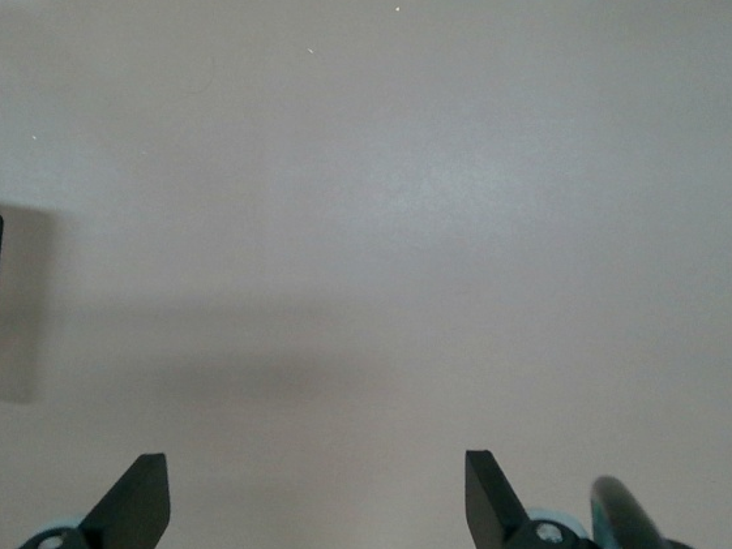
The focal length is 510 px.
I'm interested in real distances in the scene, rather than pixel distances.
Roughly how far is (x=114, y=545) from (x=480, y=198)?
56.8cm

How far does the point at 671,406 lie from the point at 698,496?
125mm

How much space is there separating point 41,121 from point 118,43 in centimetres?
13.9

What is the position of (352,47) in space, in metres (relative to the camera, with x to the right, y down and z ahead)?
(-0.016, -0.274, 0.609)

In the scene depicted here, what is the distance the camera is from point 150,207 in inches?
24.61

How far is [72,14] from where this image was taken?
606 millimetres

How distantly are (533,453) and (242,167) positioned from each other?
1.691ft

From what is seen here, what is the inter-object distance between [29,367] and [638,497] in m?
0.808

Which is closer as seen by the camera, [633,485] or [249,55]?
[249,55]

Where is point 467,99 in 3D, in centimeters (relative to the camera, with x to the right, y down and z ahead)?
(12.3, -21.1, 61.4)

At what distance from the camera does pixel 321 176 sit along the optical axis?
24.46 inches

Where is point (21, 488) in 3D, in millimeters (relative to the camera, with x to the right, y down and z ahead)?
(-462, 287, 655)

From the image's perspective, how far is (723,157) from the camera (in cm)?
61.9

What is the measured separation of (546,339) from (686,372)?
0.182m

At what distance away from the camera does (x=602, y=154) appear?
2.029ft

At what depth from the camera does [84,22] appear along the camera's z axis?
0.607 metres

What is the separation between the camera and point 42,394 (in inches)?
25.39

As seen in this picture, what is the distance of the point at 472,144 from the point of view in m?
0.618

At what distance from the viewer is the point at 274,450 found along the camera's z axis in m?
0.649
